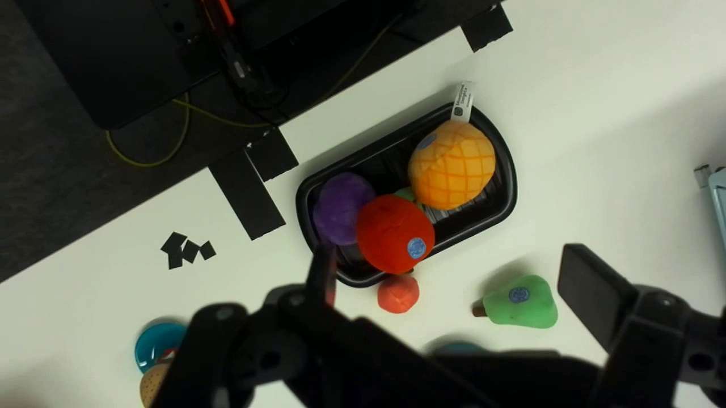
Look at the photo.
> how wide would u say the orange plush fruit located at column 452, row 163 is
0.094 m.
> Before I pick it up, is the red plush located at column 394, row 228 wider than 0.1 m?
No.
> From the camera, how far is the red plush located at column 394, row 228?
0.403 m.
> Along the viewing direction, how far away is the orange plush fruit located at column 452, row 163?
0.417 m.
